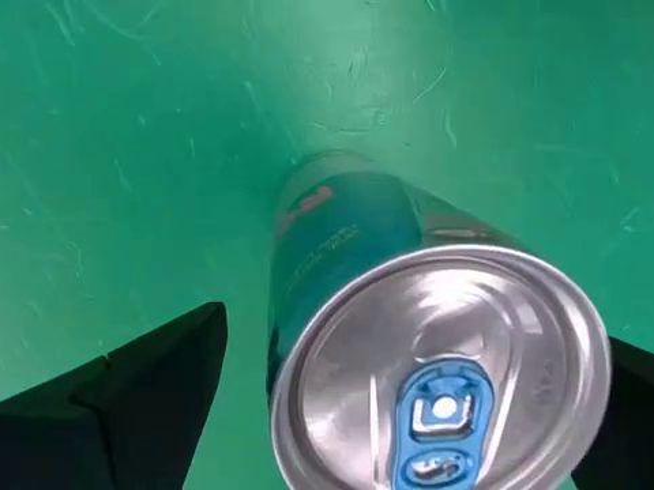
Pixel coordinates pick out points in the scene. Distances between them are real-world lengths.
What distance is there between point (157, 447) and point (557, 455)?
0.068 meters

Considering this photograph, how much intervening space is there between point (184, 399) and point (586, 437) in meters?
0.072

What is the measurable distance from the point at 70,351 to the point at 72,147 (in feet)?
0.298

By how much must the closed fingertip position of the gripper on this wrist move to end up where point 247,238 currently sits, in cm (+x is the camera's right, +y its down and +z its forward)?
(-4.6, -2.2, 8.4)

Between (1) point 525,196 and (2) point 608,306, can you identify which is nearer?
(1) point 525,196

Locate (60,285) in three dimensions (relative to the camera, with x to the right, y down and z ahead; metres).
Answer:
(-0.114, 0.017, 0.189)

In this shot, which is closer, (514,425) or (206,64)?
(514,425)

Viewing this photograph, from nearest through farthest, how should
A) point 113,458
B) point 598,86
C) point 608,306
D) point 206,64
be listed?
point 113,458, point 206,64, point 598,86, point 608,306

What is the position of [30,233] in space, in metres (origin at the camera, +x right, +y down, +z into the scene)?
(-0.122, -0.005, 0.181)

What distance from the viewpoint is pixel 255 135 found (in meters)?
0.182

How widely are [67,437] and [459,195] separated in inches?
7.05

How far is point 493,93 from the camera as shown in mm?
189

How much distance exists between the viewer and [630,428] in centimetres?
7.0

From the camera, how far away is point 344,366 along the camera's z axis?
0.068 metres

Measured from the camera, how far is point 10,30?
160mm

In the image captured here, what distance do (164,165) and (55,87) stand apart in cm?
4.8

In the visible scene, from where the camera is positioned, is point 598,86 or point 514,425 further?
point 598,86

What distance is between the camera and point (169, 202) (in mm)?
185

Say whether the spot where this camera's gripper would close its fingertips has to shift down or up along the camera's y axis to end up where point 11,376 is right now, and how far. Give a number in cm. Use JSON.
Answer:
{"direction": "down", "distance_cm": 4.0}

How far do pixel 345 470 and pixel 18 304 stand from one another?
0.583ft

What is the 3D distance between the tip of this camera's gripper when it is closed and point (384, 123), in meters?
0.106

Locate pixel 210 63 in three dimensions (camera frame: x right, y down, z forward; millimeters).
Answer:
(-45, -71, 172)

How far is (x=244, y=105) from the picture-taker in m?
0.178

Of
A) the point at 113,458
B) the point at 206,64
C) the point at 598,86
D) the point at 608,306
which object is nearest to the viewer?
the point at 113,458

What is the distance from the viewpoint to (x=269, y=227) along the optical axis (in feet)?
0.633

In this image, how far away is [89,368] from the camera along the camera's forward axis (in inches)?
2.78

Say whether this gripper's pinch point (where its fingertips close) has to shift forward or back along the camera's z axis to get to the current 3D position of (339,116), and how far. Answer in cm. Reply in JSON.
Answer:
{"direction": "forward", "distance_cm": 7.5}
